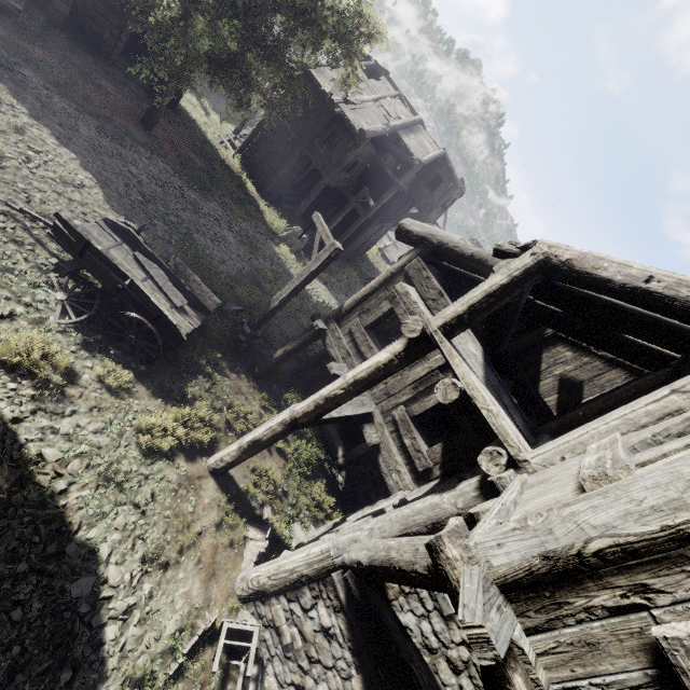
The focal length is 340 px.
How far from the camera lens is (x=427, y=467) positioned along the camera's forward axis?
7.14 metres

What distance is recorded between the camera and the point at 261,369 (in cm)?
997

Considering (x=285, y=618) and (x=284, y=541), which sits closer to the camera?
(x=285, y=618)

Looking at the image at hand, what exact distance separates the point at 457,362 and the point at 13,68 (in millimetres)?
15010

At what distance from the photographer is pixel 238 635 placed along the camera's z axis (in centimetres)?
547

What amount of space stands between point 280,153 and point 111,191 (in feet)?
40.6

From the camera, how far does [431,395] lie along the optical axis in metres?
7.30

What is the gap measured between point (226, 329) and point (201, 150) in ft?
42.8

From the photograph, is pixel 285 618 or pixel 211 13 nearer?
pixel 285 618

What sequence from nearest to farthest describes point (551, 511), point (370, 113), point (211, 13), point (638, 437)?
point (551, 511), point (638, 437), point (211, 13), point (370, 113)

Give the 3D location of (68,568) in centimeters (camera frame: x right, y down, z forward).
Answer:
(-362, 293, 451)

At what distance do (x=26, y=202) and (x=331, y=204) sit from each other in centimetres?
1961

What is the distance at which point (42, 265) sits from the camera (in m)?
6.85

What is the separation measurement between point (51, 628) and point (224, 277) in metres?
9.23

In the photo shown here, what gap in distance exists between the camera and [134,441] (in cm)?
623

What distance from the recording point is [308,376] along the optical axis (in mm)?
11938

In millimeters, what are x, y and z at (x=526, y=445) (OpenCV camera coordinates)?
(2267, 1258, 4305)

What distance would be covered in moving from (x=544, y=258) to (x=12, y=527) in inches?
290

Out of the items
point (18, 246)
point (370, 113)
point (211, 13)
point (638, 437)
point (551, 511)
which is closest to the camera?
point (551, 511)

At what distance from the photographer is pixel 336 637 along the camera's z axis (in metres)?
5.04

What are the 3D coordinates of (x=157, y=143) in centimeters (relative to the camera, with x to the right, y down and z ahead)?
(-780, -839, 1439)

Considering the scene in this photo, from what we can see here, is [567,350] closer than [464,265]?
No

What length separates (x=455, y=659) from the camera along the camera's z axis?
4.22 meters
